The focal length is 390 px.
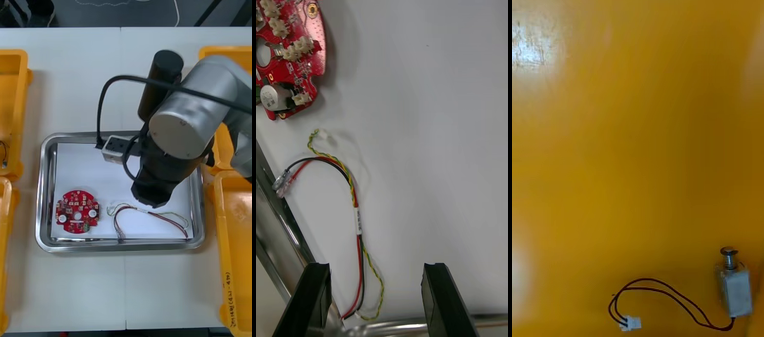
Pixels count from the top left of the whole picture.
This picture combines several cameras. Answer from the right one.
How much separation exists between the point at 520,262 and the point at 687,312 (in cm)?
7.6

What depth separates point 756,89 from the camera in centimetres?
14.6

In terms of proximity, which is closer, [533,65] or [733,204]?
[533,65]

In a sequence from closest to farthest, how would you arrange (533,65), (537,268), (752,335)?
(533,65), (537,268), (752,335)

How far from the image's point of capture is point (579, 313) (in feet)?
0.528

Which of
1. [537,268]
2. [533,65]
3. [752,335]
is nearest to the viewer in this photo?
[533,65]

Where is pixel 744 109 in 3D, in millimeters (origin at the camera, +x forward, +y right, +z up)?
(147, 39, 22)

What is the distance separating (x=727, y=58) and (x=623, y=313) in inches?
4.39

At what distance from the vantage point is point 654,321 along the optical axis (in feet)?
0.548

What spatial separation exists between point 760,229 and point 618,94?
0.080 m

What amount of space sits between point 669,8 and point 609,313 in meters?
0.123

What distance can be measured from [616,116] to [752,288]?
0.096m

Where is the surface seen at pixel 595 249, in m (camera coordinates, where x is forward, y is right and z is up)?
(0.154, -0.017, -0.033)

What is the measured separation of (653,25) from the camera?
135 millimetres

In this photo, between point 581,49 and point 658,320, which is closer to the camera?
point 581,49

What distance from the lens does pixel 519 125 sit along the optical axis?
0.137 m

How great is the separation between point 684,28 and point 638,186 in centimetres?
5.9

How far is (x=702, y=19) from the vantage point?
13.6cm

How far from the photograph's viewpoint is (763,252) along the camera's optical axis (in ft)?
0.540

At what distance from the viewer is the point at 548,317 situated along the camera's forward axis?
160 mm

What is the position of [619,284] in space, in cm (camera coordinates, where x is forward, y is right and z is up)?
(16.0, -0.8, -4.9)

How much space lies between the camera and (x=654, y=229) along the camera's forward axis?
155mm

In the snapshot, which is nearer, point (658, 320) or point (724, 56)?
point (724, 56)
